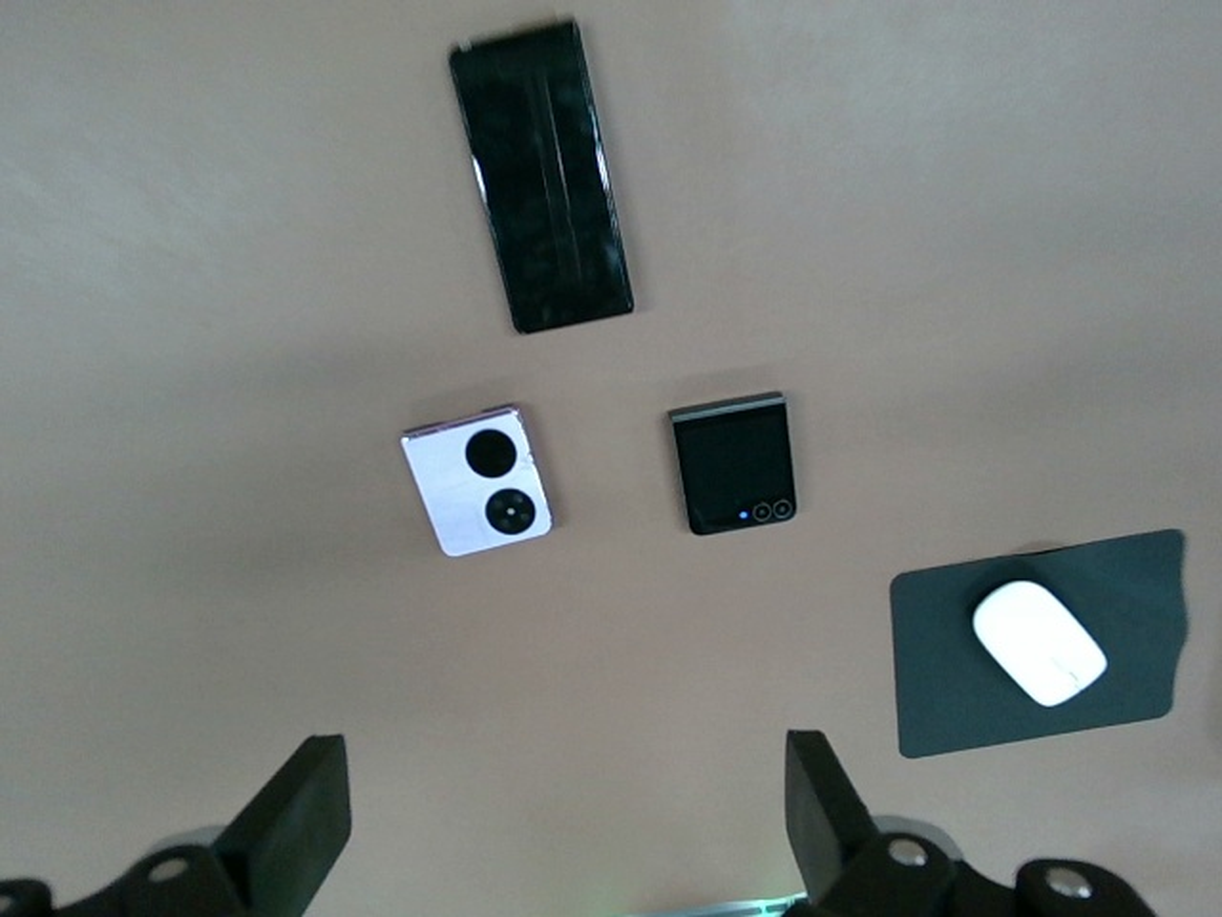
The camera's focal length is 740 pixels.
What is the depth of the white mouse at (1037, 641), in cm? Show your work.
Physical span ≈ 5.9 cm
Opposite edges: (1004, 670), (1071, 612)
Span in pixels = sqrt((1071 - 1004)^2 + (670 - 612)^2) = 89 px
Distance = focal length * physical span / span in pixels = 740 * 5.9 / 89 = 49.1 cm
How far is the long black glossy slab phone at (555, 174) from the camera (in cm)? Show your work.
Physical span ≈ 6.9 cm
Opposite edges: (482, 190), (604, 165)
Span in pixels = sqrt((604 - 482)^2 + (190 - 165)^2) = 125 px
Distance = focal length * physical span / span in pixels = 740 * 6.9 / 125 = 40.8 cm
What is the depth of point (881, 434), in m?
0.473
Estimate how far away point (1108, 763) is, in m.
0.570
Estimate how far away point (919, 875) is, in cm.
9.9
